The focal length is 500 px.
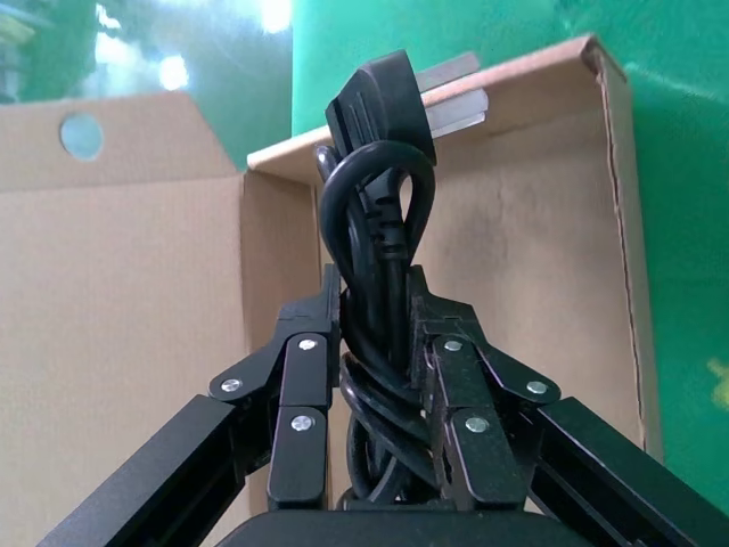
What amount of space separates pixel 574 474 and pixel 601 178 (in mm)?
149

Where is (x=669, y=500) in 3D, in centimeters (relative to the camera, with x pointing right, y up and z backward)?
(5.0, -3.8, -8.3)

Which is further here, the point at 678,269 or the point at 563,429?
the point at 678,269

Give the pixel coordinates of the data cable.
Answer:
(378, 246)

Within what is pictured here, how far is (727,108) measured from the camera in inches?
7.24

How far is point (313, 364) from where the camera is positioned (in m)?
0.111

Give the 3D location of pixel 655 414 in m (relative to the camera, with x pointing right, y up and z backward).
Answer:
(0.109, -0.053, -0.188)

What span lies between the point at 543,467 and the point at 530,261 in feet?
0.449

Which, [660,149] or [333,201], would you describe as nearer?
[333,201]

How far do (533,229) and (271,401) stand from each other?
159 millimetres

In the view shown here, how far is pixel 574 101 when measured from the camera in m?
0.206

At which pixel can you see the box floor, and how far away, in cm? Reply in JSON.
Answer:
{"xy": [534, 263], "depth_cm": 22.7}

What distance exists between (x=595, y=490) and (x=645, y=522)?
0.036 feet

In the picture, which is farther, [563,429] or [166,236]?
[166,236]

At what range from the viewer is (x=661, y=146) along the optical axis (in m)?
0.197

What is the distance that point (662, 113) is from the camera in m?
0.197

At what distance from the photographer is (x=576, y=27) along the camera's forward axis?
0.219 metres

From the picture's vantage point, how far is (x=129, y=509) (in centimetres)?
7.7

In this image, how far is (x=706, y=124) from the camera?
0.616 ft
